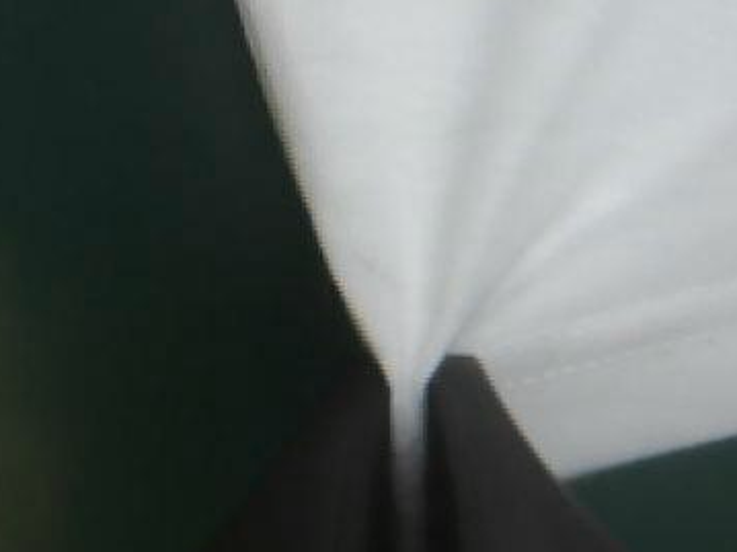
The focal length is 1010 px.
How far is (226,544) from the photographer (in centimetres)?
8.1

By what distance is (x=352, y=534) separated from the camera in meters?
0.08

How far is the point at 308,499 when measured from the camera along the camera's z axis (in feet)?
0.29

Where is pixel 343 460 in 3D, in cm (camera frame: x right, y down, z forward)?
(-0.2, 1.6, 9.4)

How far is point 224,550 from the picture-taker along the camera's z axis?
80 millimetres

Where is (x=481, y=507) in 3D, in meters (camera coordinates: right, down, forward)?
(0.009, 0.019, 0.086)

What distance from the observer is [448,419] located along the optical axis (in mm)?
100

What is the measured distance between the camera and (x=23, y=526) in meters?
0.21

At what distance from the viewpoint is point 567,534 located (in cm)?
8.2

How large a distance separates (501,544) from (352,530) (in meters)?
0.01

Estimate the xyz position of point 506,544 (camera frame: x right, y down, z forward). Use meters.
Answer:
(0.011, 0.020, 0.080)

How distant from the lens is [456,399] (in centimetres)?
10.5

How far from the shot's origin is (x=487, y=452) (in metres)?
0.09
